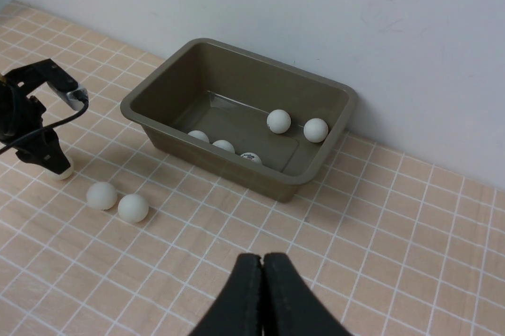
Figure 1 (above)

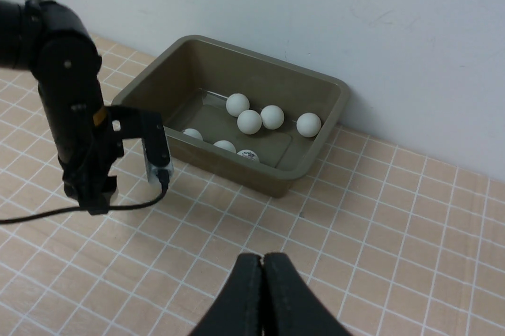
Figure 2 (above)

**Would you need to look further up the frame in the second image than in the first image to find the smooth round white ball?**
yes

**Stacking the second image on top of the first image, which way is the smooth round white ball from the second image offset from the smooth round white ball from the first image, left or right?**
right

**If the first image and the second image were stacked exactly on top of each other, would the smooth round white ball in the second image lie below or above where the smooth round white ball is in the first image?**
above

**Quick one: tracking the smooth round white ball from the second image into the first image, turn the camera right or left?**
left

